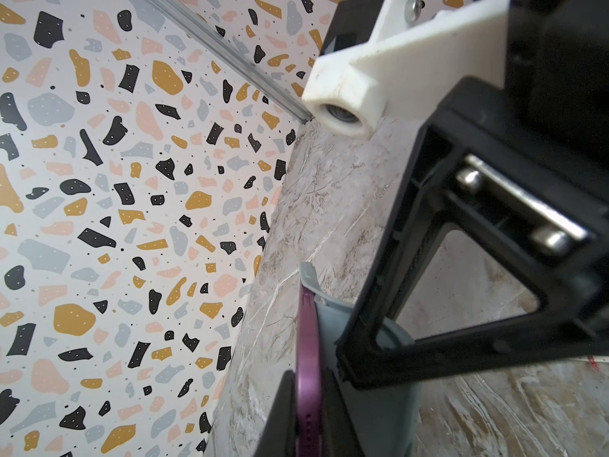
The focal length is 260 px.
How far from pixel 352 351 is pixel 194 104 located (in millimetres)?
671

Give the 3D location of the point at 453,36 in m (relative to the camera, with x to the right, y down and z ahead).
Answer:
(0.044, -0.052, 0.078)

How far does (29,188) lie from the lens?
457 mm

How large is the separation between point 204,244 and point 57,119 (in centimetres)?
33.9

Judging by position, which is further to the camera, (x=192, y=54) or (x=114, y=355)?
(x=192, y=54)

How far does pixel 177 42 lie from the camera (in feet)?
1.95

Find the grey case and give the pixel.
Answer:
(339, 326)

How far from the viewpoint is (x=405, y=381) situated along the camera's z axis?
0.245ft

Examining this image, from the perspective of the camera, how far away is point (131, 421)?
1.758 feet

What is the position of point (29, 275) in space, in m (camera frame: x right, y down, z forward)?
(-0.491, 0.079, 0.454)

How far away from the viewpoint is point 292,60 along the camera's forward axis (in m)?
0.63

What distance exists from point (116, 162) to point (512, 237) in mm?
649

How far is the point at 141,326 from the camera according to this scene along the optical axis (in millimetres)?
551

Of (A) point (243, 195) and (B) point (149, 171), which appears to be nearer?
(B) point (149, 171)

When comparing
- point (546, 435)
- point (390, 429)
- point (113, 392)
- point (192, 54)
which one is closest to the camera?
point (390, 429)

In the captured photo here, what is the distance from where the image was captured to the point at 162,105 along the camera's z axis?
0.58 meters

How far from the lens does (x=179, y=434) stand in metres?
0.59

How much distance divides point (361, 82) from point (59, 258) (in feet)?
2.02
